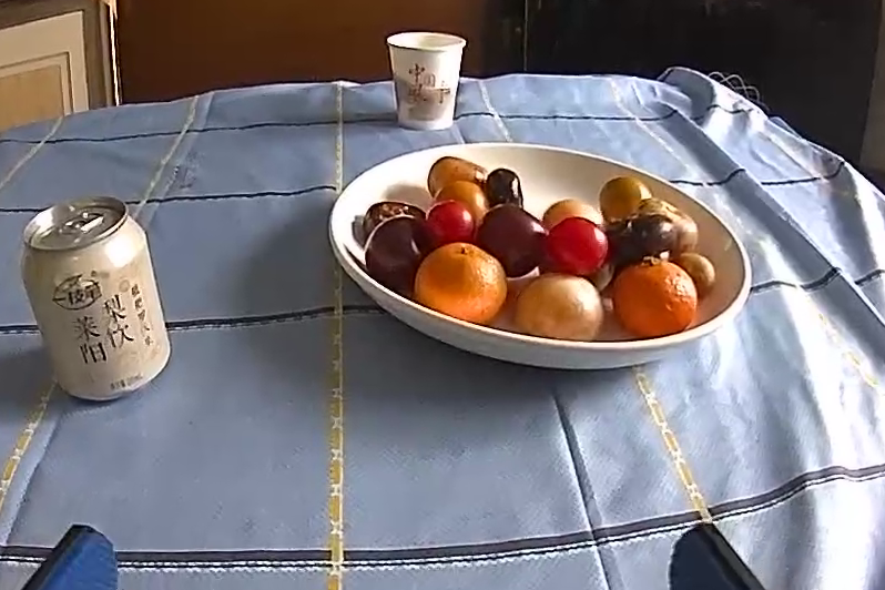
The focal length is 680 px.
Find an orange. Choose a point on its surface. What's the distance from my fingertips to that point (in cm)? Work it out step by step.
Where the fingertips would meet: at (391, 522), depth ≈ 13.1 cm
Orange: at (459, 281), depth ≈ 33.5 cm
Ahead = object depth - fingertip depth = 33.5 - 13.1 = 20.4 cm
Right of the fingertips ≈ 3.3 cm
Down from the fingertips ≈ -6.6 cm
Straight-line distance = √(ahead² + right² + down²) = √(20.4² + 3.3² + (-6.6)²) = 21.7 cm
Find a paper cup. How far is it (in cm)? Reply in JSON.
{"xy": [423, 60], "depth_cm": 58.3}
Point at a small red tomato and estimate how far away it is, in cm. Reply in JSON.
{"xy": [577, 241], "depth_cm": 34.0}
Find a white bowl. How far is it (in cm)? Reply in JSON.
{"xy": [552, 175], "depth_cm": 49.5}
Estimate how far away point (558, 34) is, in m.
1.284
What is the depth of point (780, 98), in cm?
137.1
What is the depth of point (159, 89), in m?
1.331
